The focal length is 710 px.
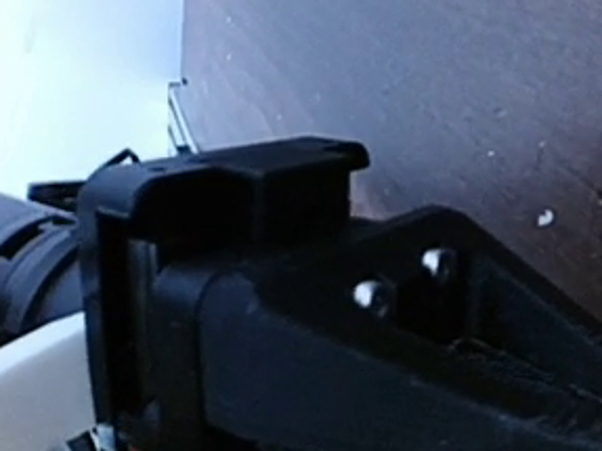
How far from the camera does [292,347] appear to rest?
9.5 centimetres

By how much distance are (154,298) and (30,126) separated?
63.5cm

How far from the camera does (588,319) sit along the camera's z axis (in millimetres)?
113

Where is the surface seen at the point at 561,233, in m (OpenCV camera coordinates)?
(0.051, 0.002, 0.134)

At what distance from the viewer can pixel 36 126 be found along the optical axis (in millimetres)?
680

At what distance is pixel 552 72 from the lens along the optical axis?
13.1cm

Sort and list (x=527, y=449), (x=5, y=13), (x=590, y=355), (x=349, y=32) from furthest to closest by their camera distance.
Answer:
(x=5, y=13), (x=349, y=32), (x=590, y=355), (x=527, y=449)

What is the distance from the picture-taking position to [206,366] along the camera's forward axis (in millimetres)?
100

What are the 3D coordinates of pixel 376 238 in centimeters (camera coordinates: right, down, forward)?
(1.3, 0.2, 12.4)

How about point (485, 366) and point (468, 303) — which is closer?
point (485, 366)

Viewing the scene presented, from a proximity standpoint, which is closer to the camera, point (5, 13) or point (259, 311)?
point (259, 311)

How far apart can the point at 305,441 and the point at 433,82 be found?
0.368 feet

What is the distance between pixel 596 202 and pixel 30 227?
125 millimetres

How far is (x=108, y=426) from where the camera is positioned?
11.7 cm

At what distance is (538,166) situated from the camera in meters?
0.140

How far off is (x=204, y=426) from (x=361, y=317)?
2.8cm

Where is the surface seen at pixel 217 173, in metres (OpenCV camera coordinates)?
(-0.013, -0.008, 0.113)

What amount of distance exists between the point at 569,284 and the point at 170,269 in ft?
0.254

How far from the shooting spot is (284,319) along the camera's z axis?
0.095 m

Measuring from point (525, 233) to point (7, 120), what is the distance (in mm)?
631

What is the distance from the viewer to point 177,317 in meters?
0.101

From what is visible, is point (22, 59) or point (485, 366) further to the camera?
point (22, 59)

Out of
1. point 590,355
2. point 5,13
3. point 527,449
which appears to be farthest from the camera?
point 5,13
